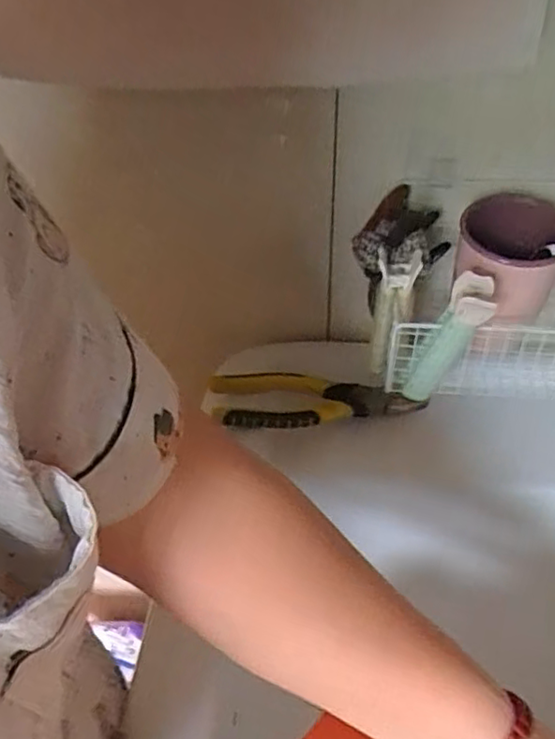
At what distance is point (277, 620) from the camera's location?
0.29 meters

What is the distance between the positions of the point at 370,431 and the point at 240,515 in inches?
11.49

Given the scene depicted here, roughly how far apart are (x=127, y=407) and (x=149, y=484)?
0.04m

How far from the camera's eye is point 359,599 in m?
0.30

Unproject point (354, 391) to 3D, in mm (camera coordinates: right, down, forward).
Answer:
(69, 20, 561)

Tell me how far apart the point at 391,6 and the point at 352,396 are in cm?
33.6

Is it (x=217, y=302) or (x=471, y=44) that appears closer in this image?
(x=471, y=44)

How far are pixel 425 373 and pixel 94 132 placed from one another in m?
0.30

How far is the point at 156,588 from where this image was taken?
0.29 m

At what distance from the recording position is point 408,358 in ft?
1.55

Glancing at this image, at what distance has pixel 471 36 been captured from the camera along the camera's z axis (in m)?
0.30

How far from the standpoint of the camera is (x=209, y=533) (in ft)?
0.93

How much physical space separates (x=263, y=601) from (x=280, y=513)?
0.04 meters

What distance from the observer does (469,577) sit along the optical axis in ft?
1.74

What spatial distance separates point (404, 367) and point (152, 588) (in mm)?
264

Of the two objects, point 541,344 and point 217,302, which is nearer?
point 541,344

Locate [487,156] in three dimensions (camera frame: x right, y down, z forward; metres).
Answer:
(0.157, -0.159, 0.474)

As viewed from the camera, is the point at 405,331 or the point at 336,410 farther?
the point at 336,410

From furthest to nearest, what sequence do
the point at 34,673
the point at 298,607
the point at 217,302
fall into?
the point at 217,302, the point at 298,607, the point at 34,673

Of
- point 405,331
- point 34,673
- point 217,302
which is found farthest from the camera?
point 217,302

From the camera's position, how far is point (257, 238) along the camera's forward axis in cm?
56.7

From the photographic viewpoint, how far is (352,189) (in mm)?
521

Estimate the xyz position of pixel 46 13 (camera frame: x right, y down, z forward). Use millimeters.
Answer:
(-131, -202, 374)
